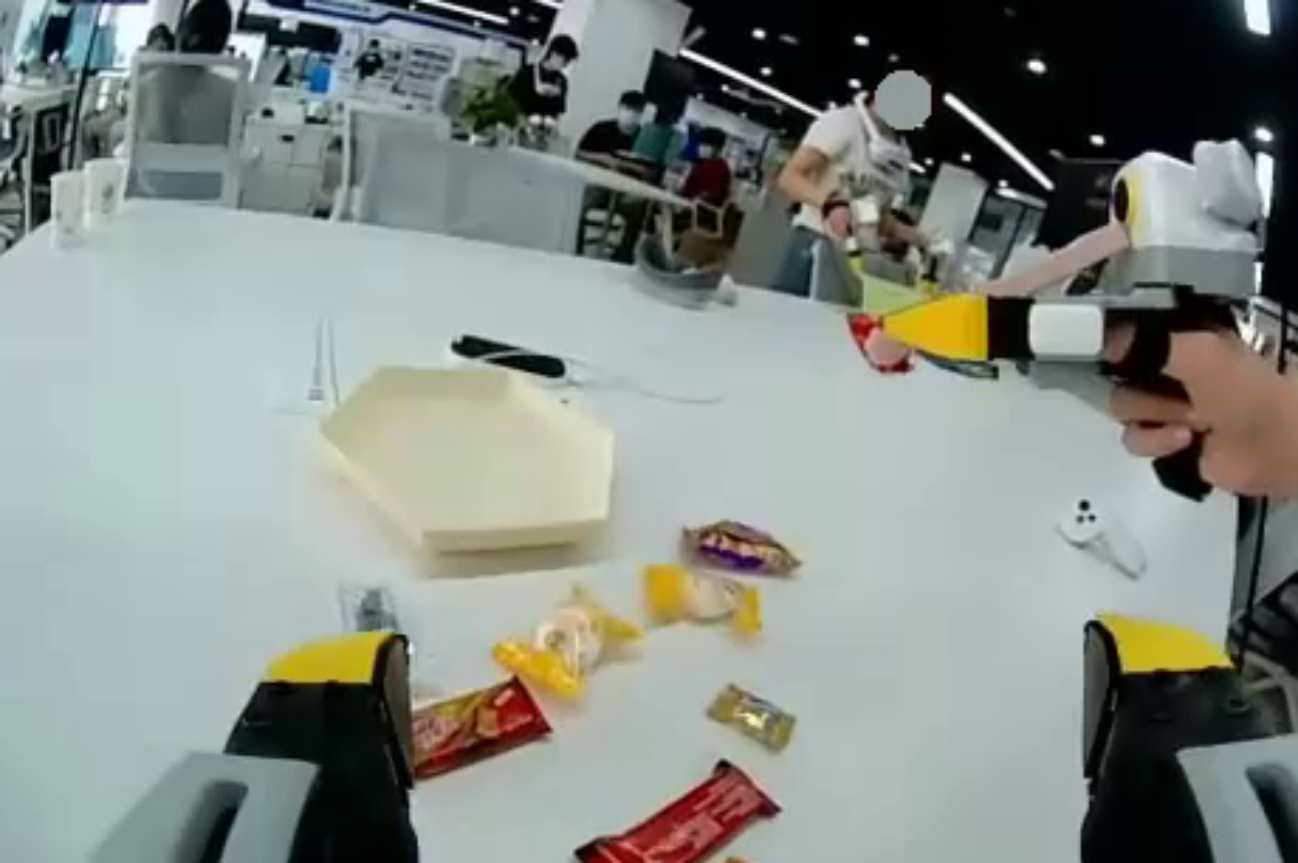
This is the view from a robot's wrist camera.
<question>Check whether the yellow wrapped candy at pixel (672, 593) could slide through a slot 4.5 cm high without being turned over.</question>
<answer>yep</answer>
